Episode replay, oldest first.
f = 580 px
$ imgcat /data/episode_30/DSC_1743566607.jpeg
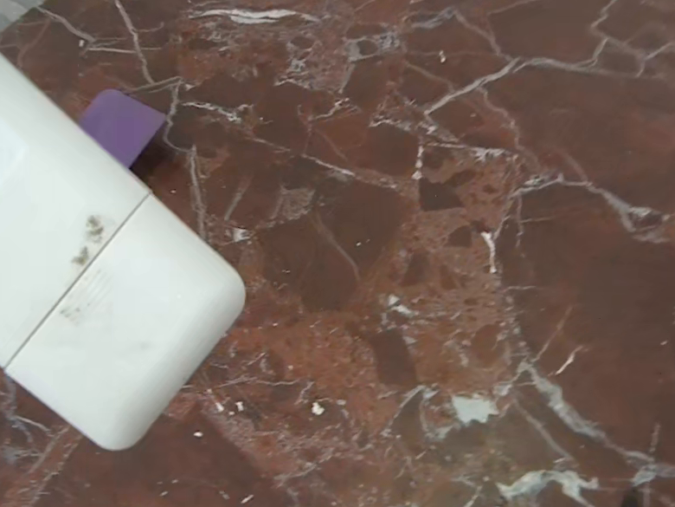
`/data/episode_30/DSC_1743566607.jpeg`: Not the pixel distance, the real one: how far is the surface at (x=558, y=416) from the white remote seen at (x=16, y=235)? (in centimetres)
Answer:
25.5
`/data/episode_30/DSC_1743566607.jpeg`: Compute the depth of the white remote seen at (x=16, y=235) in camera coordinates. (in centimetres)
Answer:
13.0
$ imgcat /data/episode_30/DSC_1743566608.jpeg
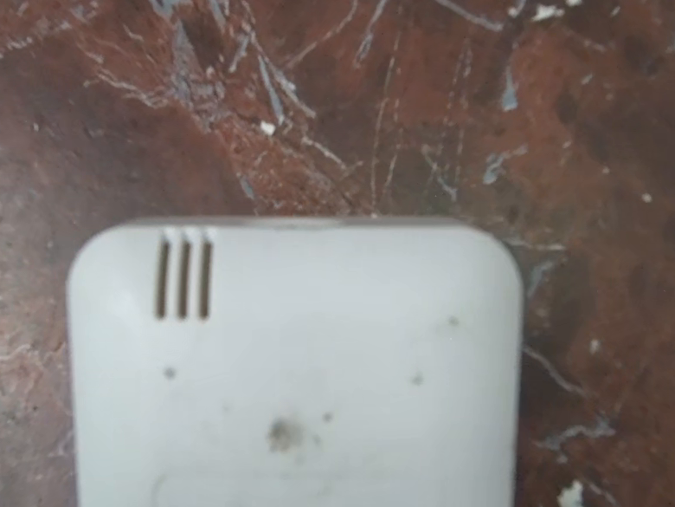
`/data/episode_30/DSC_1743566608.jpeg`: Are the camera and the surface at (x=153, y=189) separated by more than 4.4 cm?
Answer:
yes
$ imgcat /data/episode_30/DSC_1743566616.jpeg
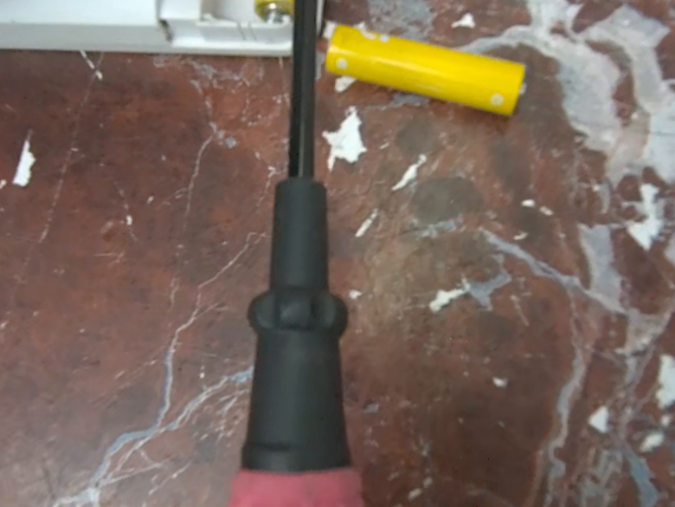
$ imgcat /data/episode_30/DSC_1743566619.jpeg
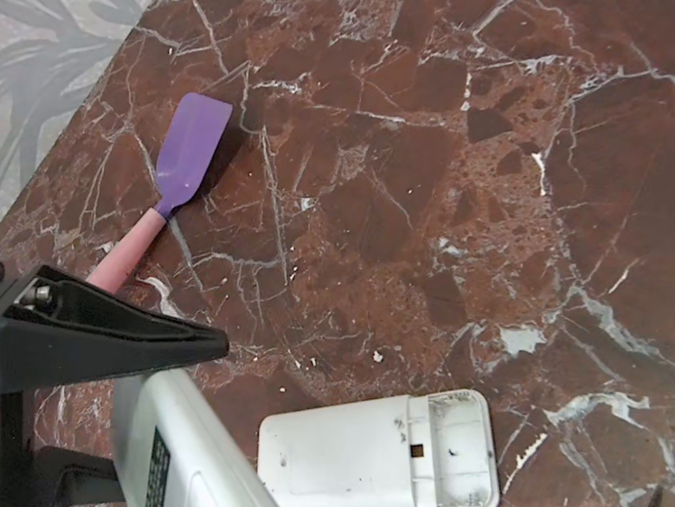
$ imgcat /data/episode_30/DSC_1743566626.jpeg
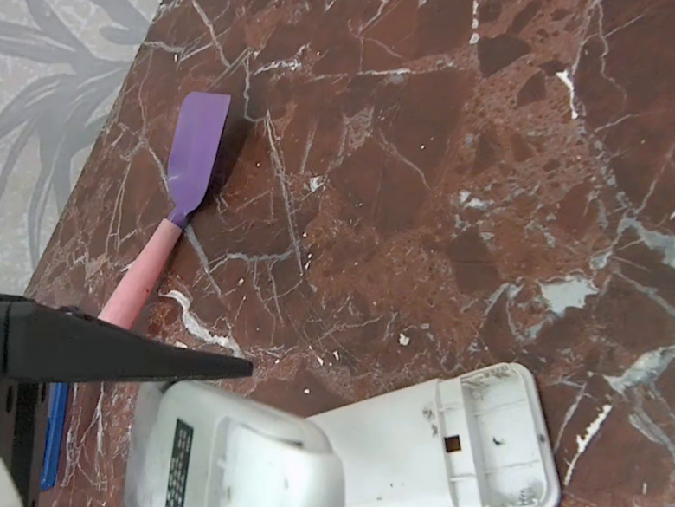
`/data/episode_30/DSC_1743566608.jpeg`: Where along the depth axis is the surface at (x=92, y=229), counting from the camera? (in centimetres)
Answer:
10.8
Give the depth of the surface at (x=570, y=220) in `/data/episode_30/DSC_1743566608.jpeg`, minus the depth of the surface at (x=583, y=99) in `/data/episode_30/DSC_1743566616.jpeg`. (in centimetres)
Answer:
-2.2
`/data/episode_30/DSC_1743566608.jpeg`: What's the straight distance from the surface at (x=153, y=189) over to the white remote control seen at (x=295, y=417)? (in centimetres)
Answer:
6.0
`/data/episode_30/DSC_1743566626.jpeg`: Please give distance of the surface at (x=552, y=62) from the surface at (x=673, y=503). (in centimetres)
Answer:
18.6
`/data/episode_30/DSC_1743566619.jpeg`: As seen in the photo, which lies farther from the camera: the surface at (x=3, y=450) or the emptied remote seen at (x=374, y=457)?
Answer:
emptied remote seen at (x=374, y=457)
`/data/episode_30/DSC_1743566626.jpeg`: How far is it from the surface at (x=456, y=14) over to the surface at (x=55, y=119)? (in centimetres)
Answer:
52.6
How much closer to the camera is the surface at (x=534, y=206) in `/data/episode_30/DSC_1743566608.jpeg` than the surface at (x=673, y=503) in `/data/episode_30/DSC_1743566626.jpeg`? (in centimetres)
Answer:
9.2
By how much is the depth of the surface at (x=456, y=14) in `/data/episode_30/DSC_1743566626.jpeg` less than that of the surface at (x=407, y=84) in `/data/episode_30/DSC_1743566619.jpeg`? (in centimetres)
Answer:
6.9
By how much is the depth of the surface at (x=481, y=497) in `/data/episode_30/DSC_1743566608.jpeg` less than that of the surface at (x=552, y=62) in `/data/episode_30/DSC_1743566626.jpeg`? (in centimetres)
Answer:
22.4
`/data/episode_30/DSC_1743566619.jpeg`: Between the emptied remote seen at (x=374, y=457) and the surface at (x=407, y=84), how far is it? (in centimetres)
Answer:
23.8
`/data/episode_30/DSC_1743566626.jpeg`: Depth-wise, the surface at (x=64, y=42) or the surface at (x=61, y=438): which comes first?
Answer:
surface at (x=61, y=438)
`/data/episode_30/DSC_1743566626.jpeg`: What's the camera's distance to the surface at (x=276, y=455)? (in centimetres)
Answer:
11.4
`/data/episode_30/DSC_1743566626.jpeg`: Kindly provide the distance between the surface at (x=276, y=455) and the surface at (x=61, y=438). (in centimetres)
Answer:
43.2
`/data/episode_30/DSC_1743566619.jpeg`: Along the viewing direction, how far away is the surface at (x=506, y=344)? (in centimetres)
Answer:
30.8
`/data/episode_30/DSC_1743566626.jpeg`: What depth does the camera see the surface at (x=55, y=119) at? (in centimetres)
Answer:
67.7
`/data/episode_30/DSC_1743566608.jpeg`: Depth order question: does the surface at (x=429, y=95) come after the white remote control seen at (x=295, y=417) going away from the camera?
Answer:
yes
